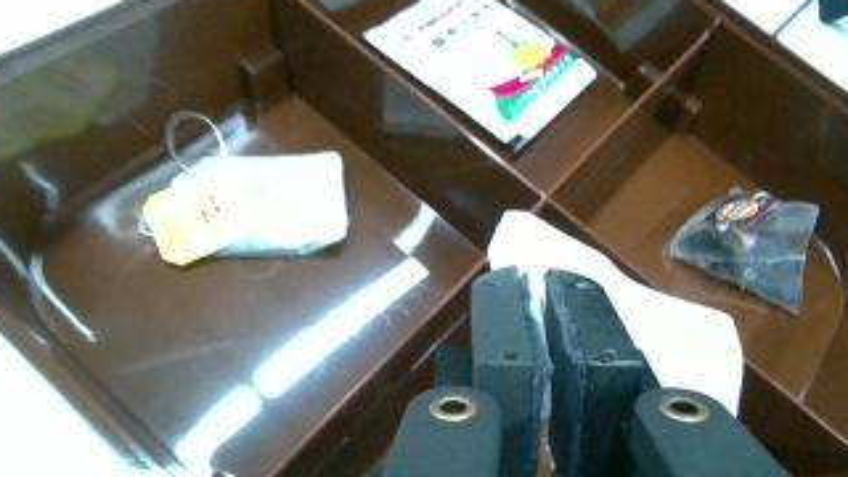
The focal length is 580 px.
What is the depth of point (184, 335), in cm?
18.4
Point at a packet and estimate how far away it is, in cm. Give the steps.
Position in the image: (740, 239)
Edges: (731, 282), (770, 195)
Size in pixels = √((770 − 731)² + (282 − 195)²) = 95 px
Real size ≈ 3.8 cm
Distance from the camera = focal length × real size ÷ size in pixels = 580 × 3.8 ÷ 95 = 23.2 cm
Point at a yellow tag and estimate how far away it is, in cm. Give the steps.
Position in the image: (192, 223)
Edges: (155, 237), (226, 201)
Size in pixels = √((226 − 155)² + (237 − 201)²) = 80 px
Real size ≈ 2.6 cm
Distance from the camera = focal length × real size ÷ size in pixels = 580 × 2.6 ÷ 80 = 18.9 cm
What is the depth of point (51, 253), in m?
0.185
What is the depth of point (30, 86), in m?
0.155
